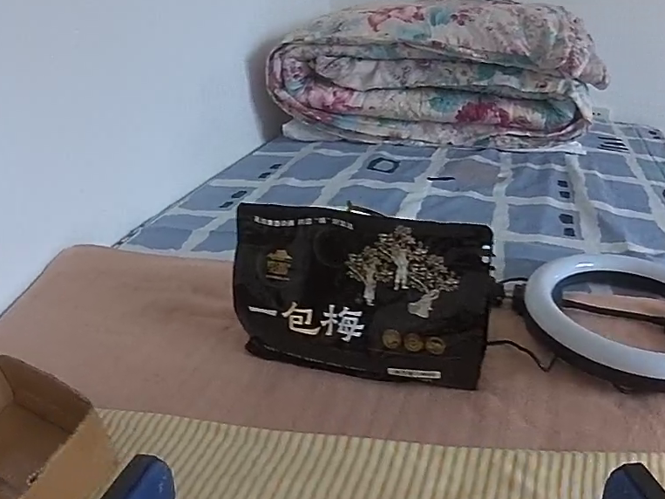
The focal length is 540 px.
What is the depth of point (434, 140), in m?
1.157
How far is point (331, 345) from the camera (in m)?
0.490
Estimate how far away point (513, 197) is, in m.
0.900
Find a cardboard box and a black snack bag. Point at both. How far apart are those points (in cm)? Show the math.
Cardboard box: pixel (3, 437), depth: about 40.5 cm
Black snack bag: pixel (342, 291), depth: about 47.8 cm
Gap in the image plane: about 35.1 cm
Depth gap = 47.8 - 40.5 = 7.3 cm
Straight-line distance = sqrt(gap in the image plane^2 + depth gap^2) = sqrt(35.1^2 + 7.3^2) = 35.9 cm
